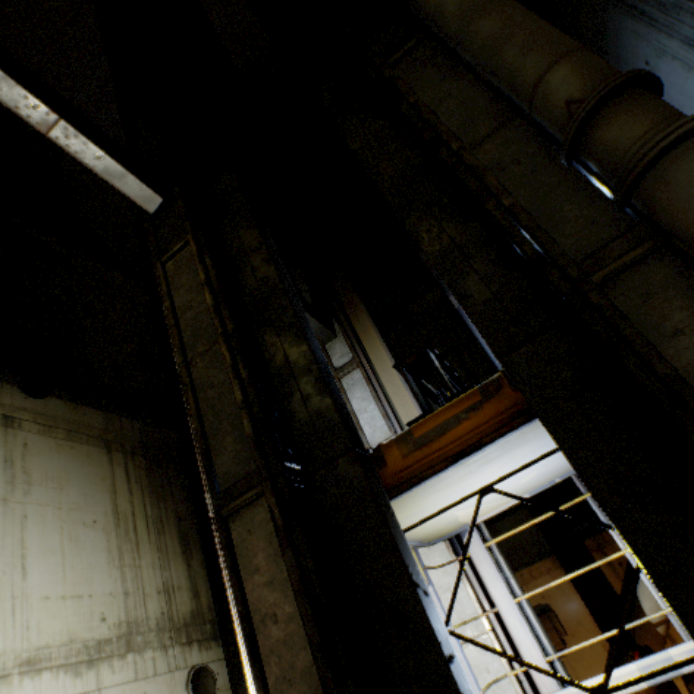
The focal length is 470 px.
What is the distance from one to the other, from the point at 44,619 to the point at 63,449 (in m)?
3.48

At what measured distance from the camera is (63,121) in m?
4.58

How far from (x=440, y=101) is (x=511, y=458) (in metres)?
3.17

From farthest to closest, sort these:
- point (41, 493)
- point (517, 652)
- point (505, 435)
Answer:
point (41, 493) → point (517, 652) → point (505, 435)

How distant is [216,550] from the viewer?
36.7 feet

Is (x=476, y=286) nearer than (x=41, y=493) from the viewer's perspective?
Yes

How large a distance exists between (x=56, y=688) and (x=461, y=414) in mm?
8053

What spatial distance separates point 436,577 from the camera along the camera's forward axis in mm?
6433

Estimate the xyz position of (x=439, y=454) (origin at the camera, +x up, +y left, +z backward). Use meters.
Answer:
(-0.87, -0.74, -3.73)

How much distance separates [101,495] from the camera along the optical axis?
9892mm

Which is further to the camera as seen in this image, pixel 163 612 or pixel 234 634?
pixel 234 634

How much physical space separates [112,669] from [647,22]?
1210 centimetres

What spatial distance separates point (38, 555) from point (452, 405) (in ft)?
27.1

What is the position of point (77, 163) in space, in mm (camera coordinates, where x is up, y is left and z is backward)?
(6834, 10190, -17889)

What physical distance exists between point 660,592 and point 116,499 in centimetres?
1050

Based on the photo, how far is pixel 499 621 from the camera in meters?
5.79

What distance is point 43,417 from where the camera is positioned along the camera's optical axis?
984 centimetres

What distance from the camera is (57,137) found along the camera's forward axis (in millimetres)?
4662

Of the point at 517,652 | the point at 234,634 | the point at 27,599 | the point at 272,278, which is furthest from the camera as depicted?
the point at 234,634

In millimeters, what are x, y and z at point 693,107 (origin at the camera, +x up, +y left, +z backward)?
(2645, -3865, -5567)

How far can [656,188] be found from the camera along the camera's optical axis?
2.75 m

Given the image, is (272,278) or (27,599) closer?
(272,278)

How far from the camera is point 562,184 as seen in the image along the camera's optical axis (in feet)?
10.8
